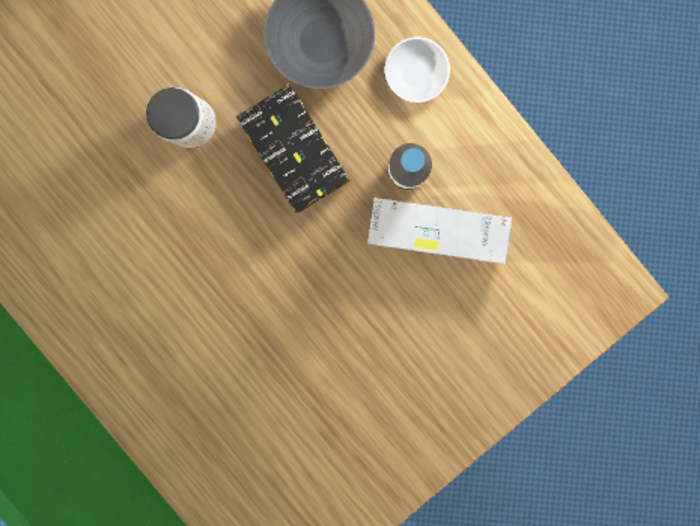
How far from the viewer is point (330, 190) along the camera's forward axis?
1235mm

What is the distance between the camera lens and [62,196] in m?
1.311

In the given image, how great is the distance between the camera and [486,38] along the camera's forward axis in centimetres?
204.0

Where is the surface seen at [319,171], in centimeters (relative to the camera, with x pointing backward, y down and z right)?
(-122.8, -13.6, -4.4)

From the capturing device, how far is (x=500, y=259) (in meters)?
1.222

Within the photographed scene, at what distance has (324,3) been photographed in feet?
4.150

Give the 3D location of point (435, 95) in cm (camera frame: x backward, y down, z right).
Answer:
(-124.8, -25.5, 13.0)

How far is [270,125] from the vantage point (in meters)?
1.227

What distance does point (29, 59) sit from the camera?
1302 mm

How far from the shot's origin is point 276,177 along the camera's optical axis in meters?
1.231

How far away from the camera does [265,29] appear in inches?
48.35
